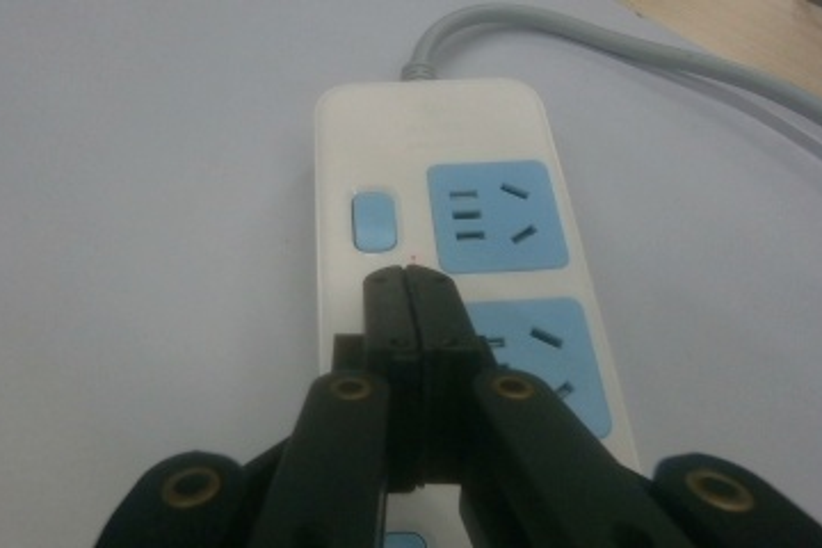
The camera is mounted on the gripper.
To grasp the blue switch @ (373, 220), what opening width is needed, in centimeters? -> 1.2 cm.
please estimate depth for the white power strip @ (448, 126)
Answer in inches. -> 5.8 in.
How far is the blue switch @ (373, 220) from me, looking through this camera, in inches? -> 5.3 in.
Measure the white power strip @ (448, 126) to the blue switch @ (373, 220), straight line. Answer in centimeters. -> 3.9 cm.
